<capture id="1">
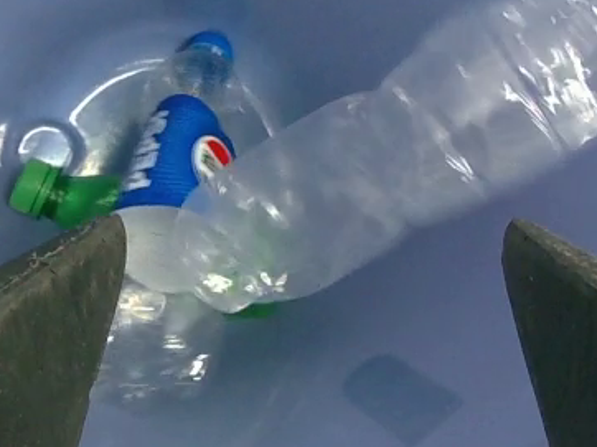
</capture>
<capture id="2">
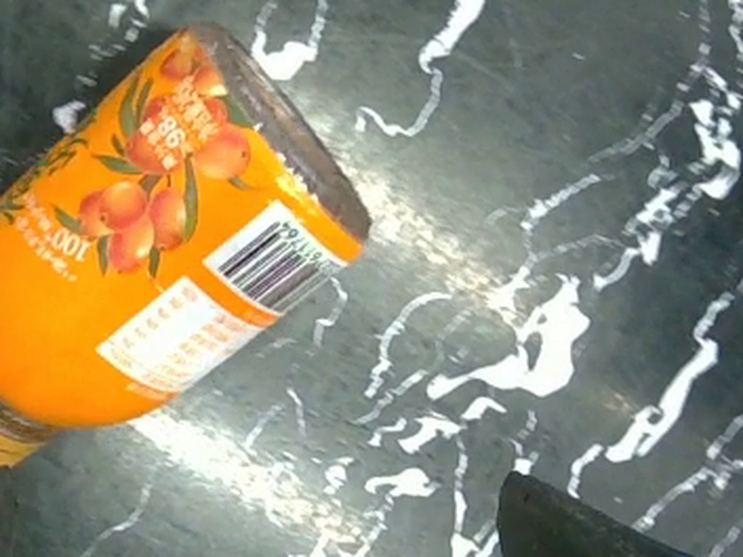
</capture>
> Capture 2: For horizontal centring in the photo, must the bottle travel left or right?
right
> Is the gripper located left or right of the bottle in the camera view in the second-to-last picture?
left
